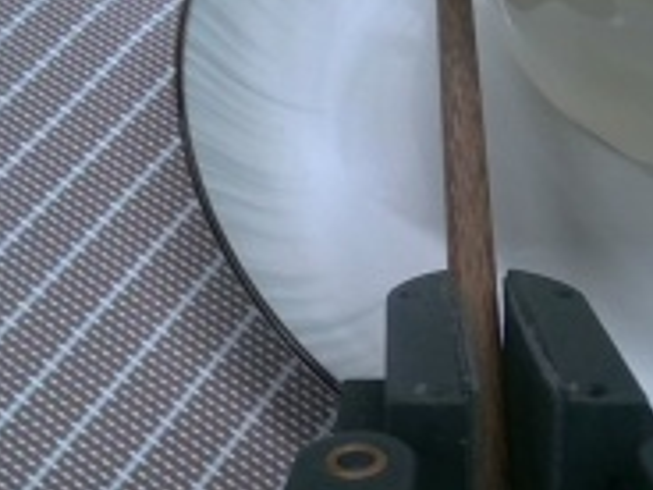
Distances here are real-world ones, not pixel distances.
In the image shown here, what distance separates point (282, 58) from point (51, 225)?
2.33 inches

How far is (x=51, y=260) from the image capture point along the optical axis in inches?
6.47

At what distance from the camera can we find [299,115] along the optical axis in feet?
0.536

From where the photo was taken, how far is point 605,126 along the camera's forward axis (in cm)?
13.3

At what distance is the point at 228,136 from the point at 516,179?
60 millimetres

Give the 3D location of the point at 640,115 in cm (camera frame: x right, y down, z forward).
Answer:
(5.1, -2.1, 12.1)

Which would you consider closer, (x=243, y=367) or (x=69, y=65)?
(x=243, y=367)

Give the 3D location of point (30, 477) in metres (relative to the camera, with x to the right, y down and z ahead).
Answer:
(-0.054, 0.043, 0.145)

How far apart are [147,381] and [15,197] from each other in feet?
0.168

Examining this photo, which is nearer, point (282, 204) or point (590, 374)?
point (590, 374)

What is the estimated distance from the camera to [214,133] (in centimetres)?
14.3

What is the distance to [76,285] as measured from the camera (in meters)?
0.161

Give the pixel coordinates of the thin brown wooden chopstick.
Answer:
(463, 136)

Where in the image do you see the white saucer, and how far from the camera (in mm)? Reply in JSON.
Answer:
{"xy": [335, 97], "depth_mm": 168}

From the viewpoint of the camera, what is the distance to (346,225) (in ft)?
0.506

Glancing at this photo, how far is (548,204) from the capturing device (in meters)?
0.158

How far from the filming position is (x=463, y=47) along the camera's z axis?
122 mm

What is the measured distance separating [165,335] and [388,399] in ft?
0.290

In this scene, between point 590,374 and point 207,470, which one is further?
point 207,470
